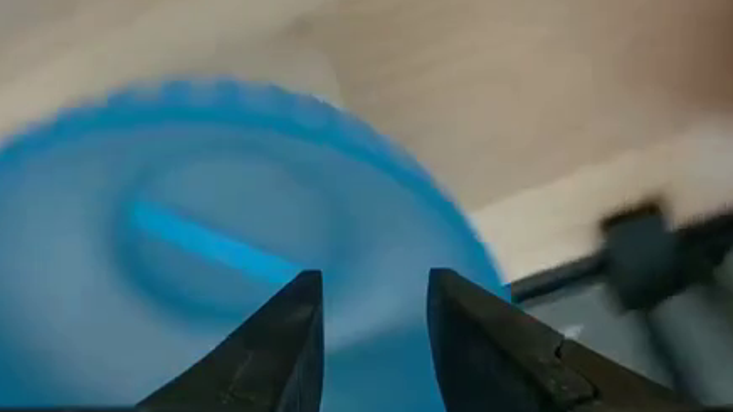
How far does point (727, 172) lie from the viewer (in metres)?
0.218

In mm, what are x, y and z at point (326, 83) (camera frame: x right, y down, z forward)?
(-13, -40, 178)

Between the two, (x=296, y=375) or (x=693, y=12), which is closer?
(x=296, y=375)

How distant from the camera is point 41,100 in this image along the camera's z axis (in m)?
0.170

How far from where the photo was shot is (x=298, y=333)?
7.4 cm

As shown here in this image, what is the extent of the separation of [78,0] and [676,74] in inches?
7.64

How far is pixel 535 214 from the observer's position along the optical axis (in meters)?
0.220

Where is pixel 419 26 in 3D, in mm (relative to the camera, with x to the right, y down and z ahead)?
(16, -56, 171)

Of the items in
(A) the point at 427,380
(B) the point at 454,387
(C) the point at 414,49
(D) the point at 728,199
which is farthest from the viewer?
(D) the point at 728,199

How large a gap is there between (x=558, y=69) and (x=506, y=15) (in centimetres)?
2.8

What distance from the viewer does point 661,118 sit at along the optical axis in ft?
0.657

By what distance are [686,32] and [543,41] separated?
47mm

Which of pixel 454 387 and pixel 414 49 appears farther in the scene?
pixel 414 49

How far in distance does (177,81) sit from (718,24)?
0.575ft

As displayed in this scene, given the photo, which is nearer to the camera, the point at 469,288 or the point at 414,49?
the point at 469,288

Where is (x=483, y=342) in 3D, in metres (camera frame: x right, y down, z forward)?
(0.016, 0.019, 0.076)

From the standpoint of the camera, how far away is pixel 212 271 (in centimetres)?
21.0

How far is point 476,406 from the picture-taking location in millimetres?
79

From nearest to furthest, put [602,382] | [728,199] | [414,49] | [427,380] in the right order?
[602,382]
[414,49]
[427,380]
[728,199]

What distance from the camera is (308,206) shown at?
19.6 centimetres

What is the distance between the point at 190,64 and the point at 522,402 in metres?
0.144

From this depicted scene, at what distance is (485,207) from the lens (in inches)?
8.47
